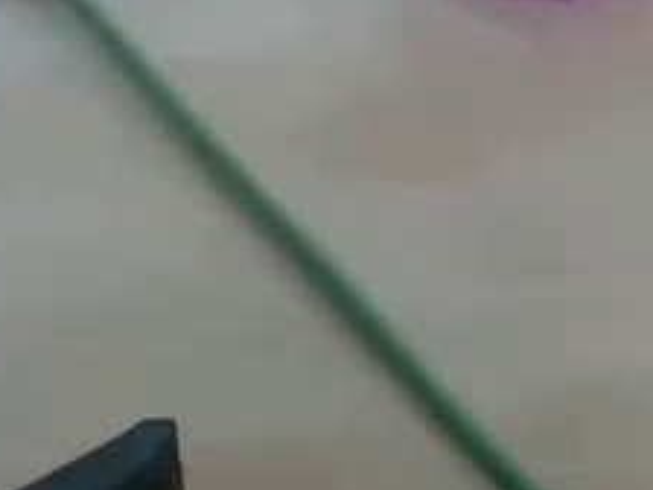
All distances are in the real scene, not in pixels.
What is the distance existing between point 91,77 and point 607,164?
0.104 meters

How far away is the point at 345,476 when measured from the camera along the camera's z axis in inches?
6.46

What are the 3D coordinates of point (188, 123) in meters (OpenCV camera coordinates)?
(-0.027, -0.023, 0.187)

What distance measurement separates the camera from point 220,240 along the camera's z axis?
179mm

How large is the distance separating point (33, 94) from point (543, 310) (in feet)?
0.350

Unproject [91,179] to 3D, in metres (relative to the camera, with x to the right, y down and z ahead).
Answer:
(-0.044, -0.012, 0.182)

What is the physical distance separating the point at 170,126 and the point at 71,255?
32 millimetres

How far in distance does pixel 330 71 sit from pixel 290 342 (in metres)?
0.057

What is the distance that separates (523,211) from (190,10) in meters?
0.079

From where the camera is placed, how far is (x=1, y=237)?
0.584ft

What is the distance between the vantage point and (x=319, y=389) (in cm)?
17.0

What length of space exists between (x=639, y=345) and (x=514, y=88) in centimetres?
5.8

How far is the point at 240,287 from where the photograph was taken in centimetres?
17.5

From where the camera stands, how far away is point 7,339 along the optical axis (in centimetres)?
17.1

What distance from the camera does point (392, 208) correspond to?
0.183 metres

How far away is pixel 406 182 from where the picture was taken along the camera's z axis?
185 mm

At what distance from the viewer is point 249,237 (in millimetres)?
179

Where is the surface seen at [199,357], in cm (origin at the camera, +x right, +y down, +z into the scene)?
(-2.3, 2.0, 17.1)

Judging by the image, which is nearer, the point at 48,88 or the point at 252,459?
the point at 252,459
